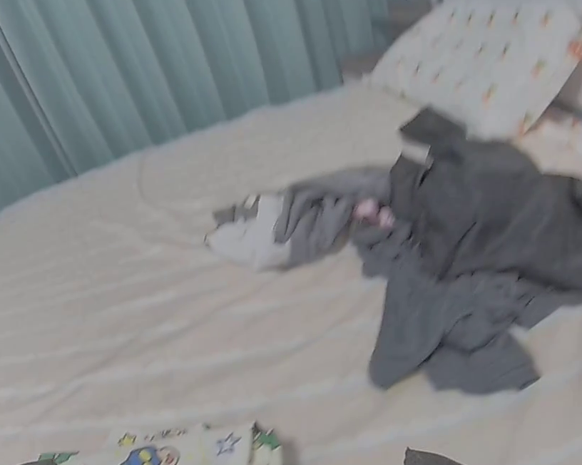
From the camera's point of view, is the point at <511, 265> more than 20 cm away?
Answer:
yep
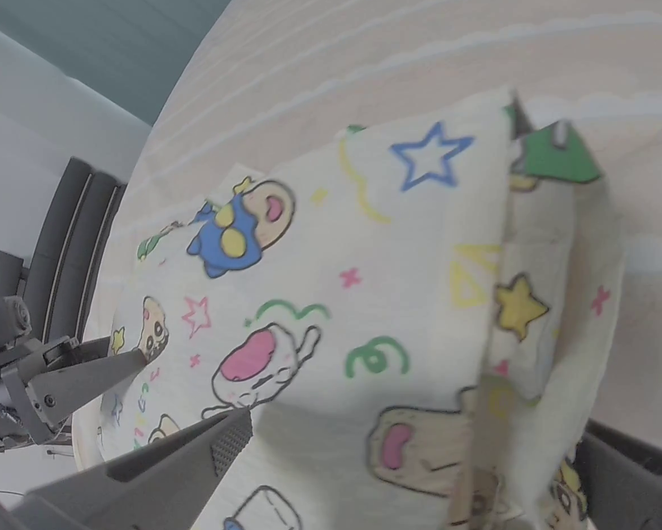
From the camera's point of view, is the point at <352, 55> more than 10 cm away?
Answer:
yep
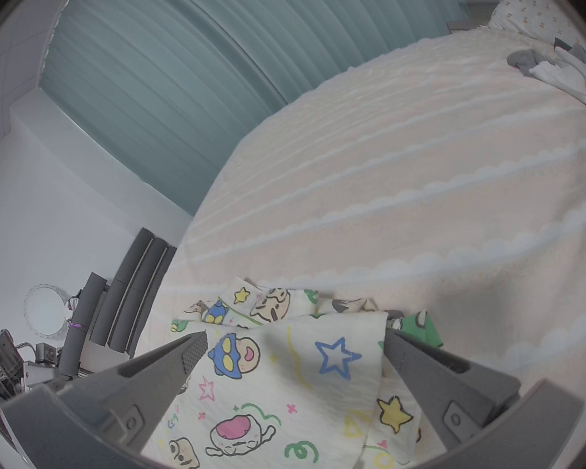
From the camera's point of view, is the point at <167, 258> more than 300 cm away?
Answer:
nope
